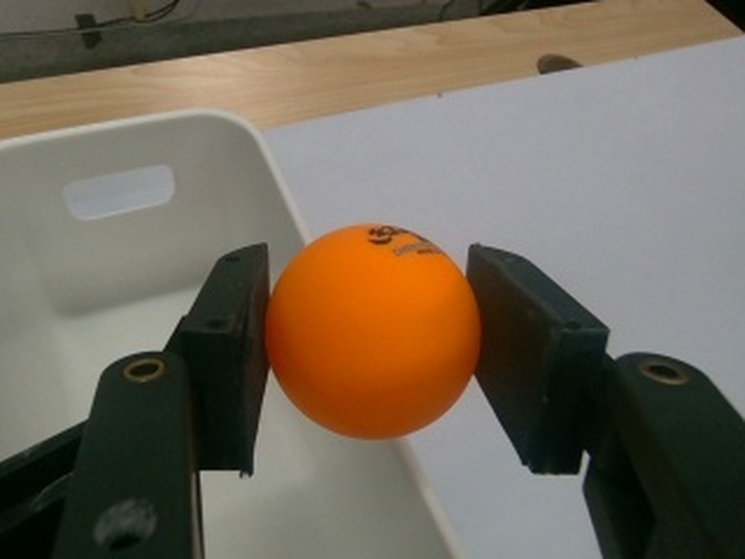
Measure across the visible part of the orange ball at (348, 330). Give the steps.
Real size ≈ 3.9 cm
Edge pixels: (266, 330), (480, 330)
Size in the image = 480 − 266 = 214 px
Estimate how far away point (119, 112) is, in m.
0.330
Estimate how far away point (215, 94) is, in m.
0.352
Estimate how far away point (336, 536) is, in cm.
20.2
